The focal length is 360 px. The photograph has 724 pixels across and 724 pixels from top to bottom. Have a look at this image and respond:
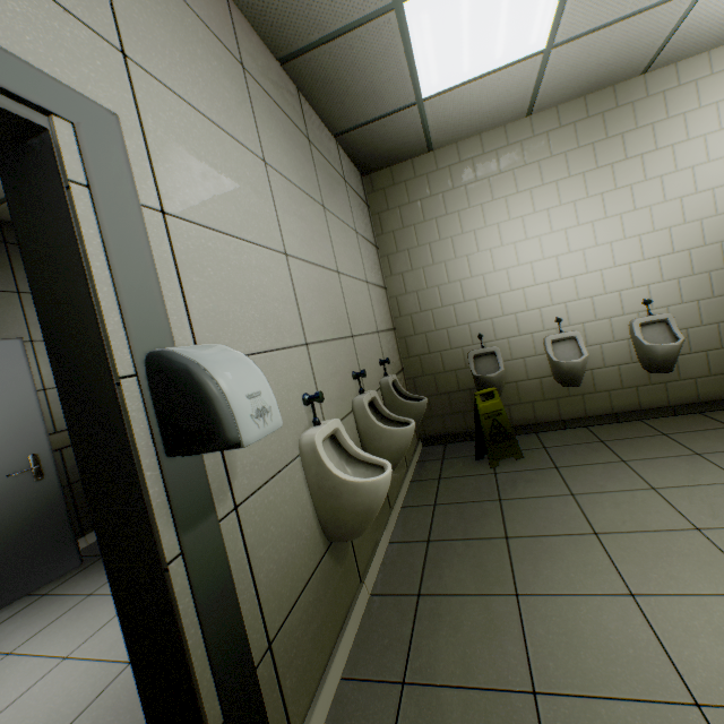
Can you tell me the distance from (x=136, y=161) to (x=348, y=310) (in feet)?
5.87

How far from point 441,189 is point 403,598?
3880 millimetres

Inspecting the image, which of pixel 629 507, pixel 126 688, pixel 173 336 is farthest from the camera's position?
pixel 629 507

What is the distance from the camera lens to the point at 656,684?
128 centimetres

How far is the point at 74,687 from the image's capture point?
185 cm

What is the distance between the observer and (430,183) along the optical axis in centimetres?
407

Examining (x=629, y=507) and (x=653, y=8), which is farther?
(x=653, y=8)

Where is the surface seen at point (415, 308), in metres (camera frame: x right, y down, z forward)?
(0.63, -0.63, 4.27)

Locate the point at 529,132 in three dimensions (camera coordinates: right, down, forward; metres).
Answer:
(1.74, -2.37, 3.74)

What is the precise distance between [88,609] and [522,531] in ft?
9.86

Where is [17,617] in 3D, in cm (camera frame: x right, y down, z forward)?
(-249, 185, 262)

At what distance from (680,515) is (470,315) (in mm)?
2524

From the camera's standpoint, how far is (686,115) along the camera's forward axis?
338cm

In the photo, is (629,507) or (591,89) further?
(591,89)

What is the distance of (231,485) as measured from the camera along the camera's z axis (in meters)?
1.20

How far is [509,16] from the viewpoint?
7.83ft

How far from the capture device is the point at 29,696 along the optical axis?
186 cm

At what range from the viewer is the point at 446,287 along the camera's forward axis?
13.6 feet

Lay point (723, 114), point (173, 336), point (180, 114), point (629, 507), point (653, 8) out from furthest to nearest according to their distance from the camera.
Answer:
1. point (723, 114)
2. point (653, 8)
3. point (629, 507)
4. point (180, 114)
5. point (173, 336)

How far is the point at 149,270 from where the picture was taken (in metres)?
1.04

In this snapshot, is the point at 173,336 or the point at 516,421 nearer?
the point at 173,336

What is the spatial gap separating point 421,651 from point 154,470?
146 centimetres

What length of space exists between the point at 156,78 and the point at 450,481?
3.27 m
